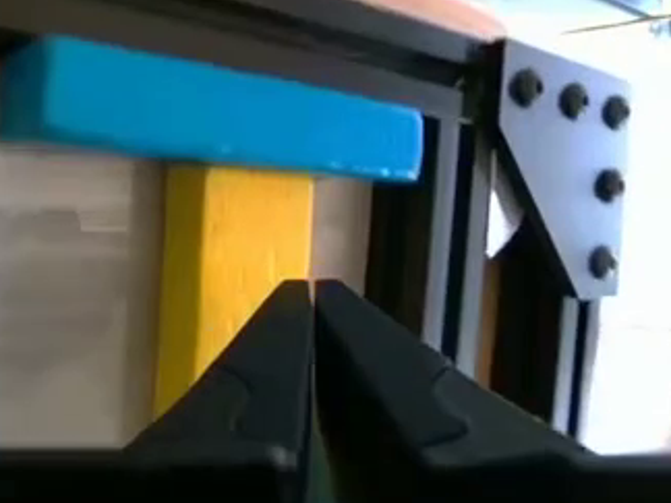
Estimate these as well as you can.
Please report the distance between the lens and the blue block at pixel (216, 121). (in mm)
115 mm

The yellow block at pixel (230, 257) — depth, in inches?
5 in

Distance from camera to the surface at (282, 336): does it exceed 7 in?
no

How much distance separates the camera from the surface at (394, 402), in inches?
3 in

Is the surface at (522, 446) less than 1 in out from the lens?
no

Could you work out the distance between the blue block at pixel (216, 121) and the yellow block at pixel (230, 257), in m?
0.03 m

